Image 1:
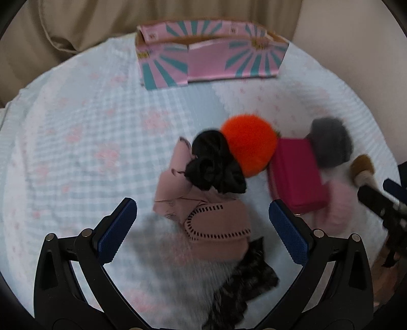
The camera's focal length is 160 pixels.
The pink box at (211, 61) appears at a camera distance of 25.5 cm.
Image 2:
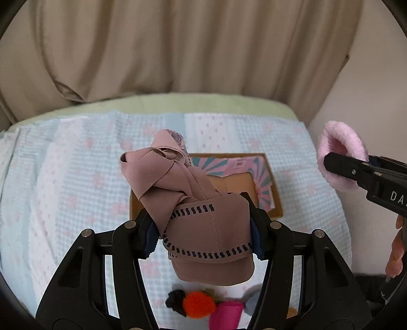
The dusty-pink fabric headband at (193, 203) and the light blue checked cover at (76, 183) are 47.7 cm apart.
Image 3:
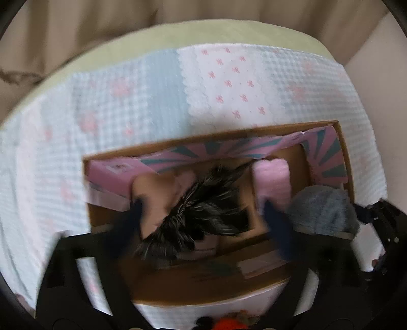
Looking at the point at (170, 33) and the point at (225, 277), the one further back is the point at (170, 33).
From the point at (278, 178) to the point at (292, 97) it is 18.9 cm.
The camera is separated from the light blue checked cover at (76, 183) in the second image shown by 36.3 cm.
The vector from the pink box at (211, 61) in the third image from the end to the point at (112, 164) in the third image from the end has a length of 24.4 cm.
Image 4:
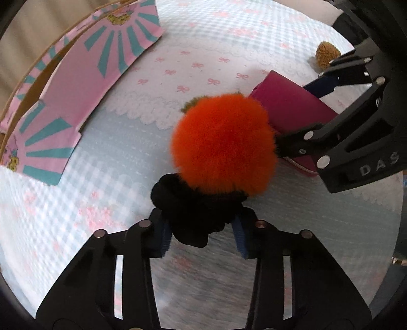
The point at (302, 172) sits 13.0 cm from the camera.
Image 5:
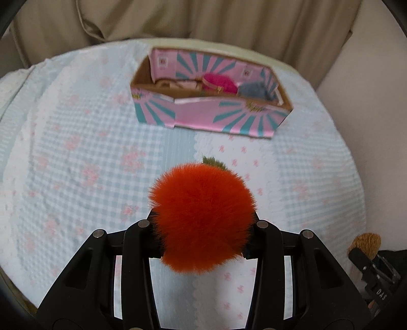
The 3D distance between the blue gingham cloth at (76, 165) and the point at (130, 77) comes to 28.8 cm.
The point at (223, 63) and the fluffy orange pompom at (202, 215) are 39.0 cm apart.
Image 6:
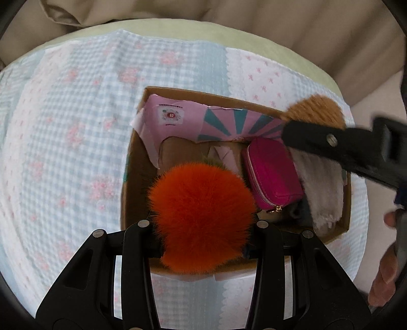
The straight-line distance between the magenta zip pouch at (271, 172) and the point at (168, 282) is 22.8 cm.
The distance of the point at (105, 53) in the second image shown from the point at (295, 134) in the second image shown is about 85.0 cm.
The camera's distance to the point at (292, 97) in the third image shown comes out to 26.8 cm.
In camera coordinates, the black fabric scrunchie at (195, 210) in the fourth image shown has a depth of 9.3 cm.
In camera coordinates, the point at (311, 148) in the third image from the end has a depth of 7.9 cm.
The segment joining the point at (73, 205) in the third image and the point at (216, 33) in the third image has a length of 49.1 cm.
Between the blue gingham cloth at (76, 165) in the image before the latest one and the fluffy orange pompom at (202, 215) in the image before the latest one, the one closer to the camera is the fluffy orange pompom.
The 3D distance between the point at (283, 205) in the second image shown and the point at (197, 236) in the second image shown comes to 42.1 cm.
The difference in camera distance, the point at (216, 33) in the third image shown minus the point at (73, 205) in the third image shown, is 8.8 cm.
